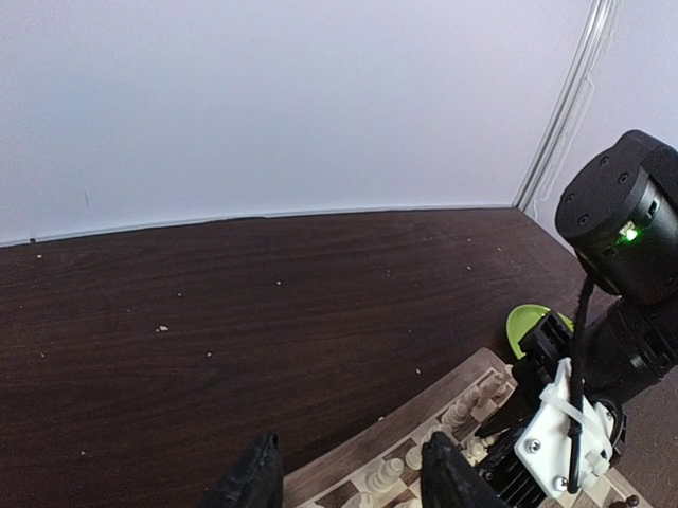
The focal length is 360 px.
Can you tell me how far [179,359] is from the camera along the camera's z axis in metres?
0.29

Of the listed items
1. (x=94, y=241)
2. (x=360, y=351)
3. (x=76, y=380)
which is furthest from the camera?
(x=94, y=241)

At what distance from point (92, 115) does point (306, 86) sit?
0.28 metres

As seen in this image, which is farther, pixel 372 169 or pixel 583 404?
pixel 372 169

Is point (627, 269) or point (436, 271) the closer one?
point (627, 269)

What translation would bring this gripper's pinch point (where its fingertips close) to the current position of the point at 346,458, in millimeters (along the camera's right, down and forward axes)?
(-2, 86, 136)

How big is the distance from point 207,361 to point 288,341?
0.266 feet

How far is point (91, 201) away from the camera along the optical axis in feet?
1.26

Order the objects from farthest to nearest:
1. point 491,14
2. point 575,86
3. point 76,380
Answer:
point 575,86 → point 491,14 → point 76,380

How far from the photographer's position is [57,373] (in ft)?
0.77

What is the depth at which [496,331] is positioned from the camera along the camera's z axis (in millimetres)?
410

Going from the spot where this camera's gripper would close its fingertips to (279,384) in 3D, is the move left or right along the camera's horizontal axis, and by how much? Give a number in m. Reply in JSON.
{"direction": "left", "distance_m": 0.061}

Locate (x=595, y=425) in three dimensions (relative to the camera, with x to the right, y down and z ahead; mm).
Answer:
(123, 81, 136)

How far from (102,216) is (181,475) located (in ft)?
1.19

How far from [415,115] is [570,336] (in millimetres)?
438

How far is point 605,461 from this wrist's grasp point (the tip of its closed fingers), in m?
0.14

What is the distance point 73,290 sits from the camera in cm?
30.7

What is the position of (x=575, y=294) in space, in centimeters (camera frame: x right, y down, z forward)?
(38.8, 5.2, 52.5)

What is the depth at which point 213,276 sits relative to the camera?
37.9 centimetres

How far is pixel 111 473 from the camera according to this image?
0.19 m

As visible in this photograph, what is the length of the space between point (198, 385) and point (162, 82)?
339mm

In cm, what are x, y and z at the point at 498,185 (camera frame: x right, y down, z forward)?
(33.7, -17.7, 74.3)

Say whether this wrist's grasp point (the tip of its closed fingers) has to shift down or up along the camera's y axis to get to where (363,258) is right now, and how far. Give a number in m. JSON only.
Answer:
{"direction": "up", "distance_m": 0.060}

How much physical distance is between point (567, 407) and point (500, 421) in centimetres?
8.4

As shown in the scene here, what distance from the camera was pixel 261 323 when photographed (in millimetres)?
343

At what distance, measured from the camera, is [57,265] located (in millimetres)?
326

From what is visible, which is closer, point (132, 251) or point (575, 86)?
point (132, 251)
